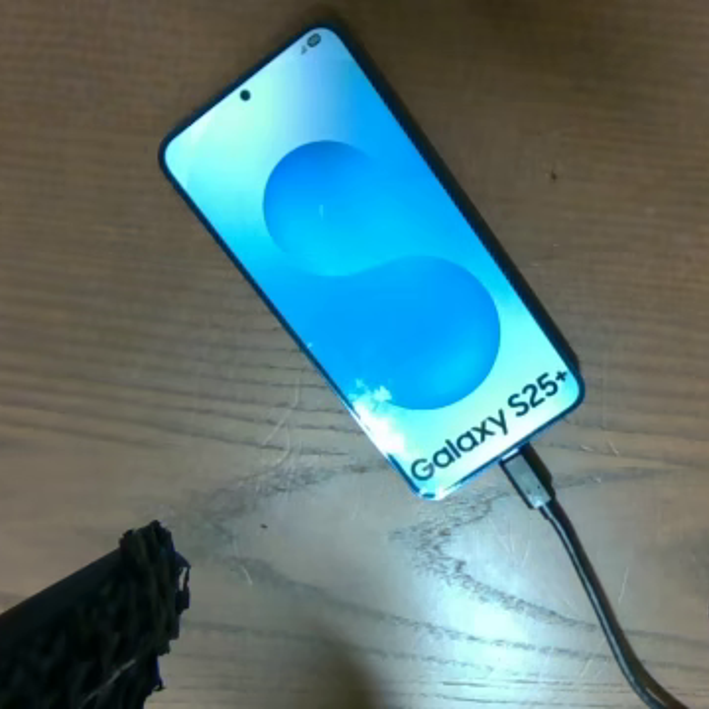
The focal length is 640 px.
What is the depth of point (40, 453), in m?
0.240
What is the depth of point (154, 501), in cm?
24.6
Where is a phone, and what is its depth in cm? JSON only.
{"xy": [306, 170], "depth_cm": 21.2}
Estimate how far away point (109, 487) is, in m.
0.244
